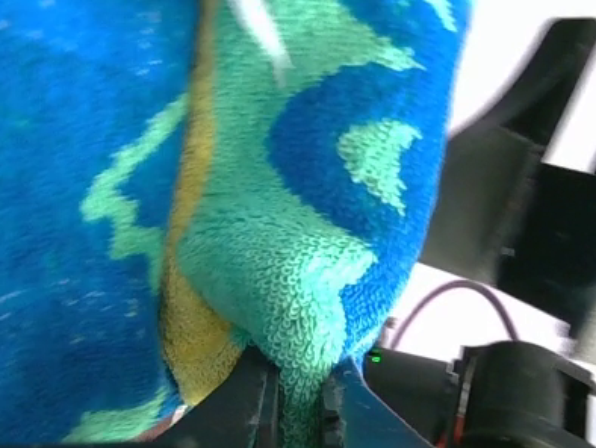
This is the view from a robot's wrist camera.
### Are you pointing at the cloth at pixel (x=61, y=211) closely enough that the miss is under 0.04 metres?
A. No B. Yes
A

